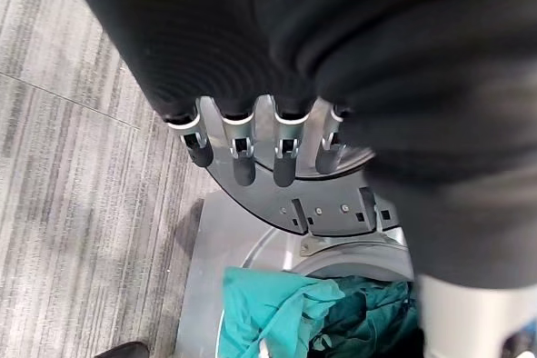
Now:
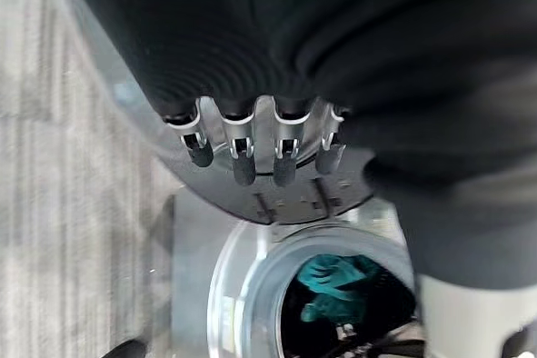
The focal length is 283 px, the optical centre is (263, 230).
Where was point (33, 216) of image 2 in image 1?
[64, 196]
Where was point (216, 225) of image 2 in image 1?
[242, 232]
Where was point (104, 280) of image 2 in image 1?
[119, 271]
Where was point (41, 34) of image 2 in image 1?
hidden
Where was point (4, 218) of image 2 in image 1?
[36, 193]
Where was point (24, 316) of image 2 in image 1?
[34, 294]
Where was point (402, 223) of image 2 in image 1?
on the gripper
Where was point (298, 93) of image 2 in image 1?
on the gripper
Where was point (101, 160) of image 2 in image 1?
[138, 153]
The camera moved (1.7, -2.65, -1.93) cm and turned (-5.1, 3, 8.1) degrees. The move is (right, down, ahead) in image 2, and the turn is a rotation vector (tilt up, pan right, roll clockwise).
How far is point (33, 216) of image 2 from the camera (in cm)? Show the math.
Same point in image 1: (64, 196)
Lens distortion: small
Without the rotation = (64, 196) rotated by (5.1, -3, -8.1) degrees = (34, 199)
Shift in y = 199 − 216 = -17 px
Pixels from centre = 199 − 230 = -31 px
Depth = (focal length × move down − pixels from centre × move ahead) / shift = (283 × (-2.65) − (-31) × (-1.93)) / (-17) = (-749.95 − 59.83) / (-17) = -809.78 / (-17) = 47.6 cm
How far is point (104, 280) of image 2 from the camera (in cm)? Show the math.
Same point in image 1: (119, 271)
Lens distortion: small
Without the rotation = (119, 271) rotated by (5.1, -3, -8.1) degrees = (107, 268)
Shift in y = 268 − 280 = -12 px
Pixels from centre = 268 − 230 = 38 px
Depth = (focal length × move down − pixels from centre × move ahead) / shift = (283 × (-2.65) − 38 × (-1.93)) / (-12) = (-749.95 − (-73.34)) / (-12) = -676.61 / (-12) = 56.4 cm
